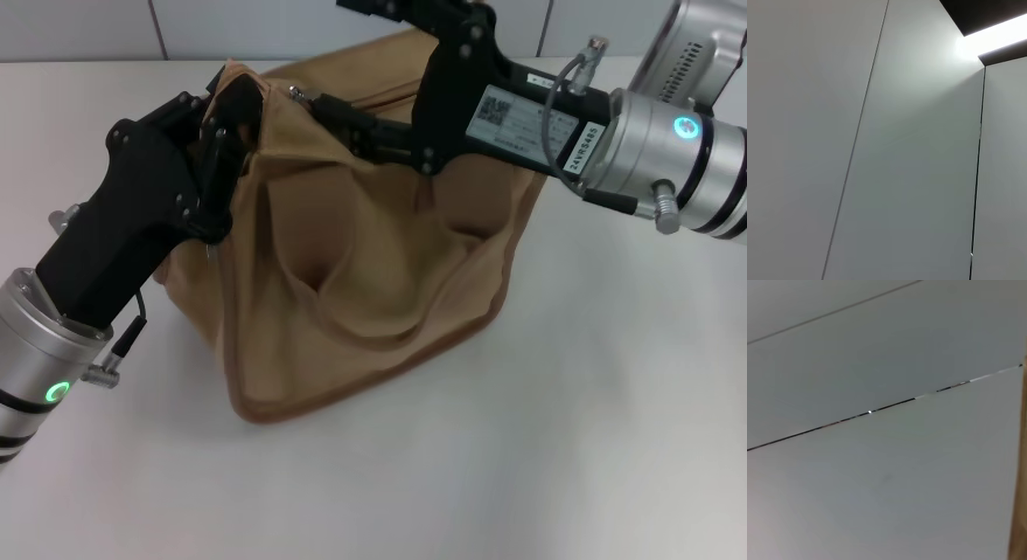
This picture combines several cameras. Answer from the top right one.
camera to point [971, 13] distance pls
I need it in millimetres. 3616 mm, roughly.
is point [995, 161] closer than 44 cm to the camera No.
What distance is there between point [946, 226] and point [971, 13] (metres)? Around 2.989 m.
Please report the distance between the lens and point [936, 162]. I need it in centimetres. The camera is 92.0 cm from point [936, 162].
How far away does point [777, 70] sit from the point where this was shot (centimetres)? Its depth is about 60.8 cm.
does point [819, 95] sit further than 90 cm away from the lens No.
